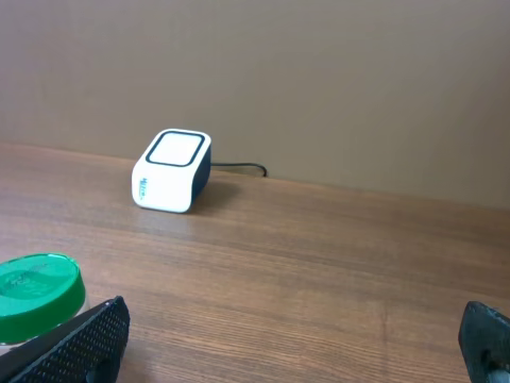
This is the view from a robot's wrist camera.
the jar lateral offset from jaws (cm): 17.6 to the left
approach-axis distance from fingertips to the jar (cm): 10.1
